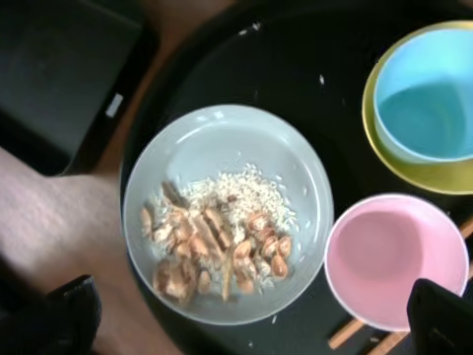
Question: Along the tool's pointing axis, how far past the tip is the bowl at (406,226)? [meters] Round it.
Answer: About 0.12 m.

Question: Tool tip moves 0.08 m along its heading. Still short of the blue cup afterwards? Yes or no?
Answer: Yes.

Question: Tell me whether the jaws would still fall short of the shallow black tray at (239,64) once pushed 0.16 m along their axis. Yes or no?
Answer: Yes.

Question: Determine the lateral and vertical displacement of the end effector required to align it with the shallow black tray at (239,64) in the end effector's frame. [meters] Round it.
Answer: 0.01 m to the left and 0.04 m up.

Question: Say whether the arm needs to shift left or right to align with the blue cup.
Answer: Right.

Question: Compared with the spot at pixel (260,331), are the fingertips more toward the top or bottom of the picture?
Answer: Top.

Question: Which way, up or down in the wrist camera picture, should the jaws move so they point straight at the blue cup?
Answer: Up.

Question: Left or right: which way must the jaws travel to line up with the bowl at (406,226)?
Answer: Right.

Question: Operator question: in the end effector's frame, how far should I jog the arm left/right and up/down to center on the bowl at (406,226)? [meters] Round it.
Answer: 0.11 m to the right and 0.05 m down.

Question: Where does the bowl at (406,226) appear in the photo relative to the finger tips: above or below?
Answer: Above.

